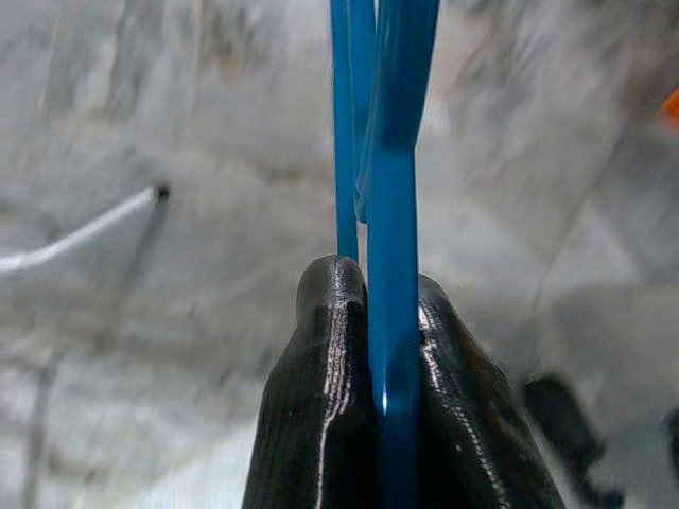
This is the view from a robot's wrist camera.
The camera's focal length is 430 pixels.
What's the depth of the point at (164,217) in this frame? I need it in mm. The depth is 742 millimetres.
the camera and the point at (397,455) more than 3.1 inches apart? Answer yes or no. No
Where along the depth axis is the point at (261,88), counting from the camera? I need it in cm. 80.5 centimetres, roughly.
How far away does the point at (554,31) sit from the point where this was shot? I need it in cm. Its depth is about 82.5 centimetres.
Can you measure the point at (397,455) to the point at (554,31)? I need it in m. approx 0.980 metres
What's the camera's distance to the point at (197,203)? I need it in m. Roughly 0.745 metres.
